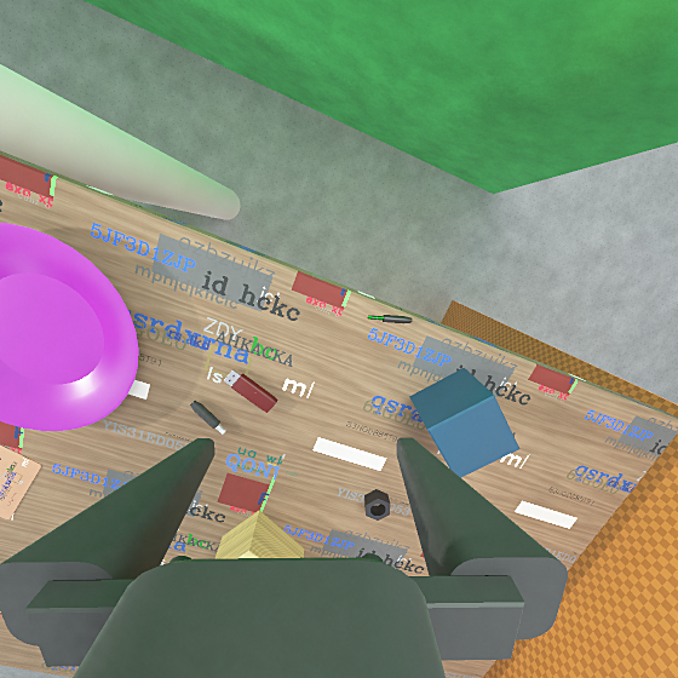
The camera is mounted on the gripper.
Q: how far apart the nut at x=378, y=509 and the cube at x=465, y=423
Roughly is fine.
A: 6 in.
Q: The plug at x=391, y=319 — depth? Roughly is fine.
A: 11 in.
Q: what is distance of the surface at x=173, y=131 to the camera
Roughly is fine.
A: 35 in.
Q: Give the depth of the nut at x=378, y=509 relative to the camera. Roughly is fine.
A: 13 in.
Q: I'm trying to figure out if the surface at x=641, y=412 or the plate at x=59, y=335 is closer to the camera. Which?
A: The plate at x=59, y=335.
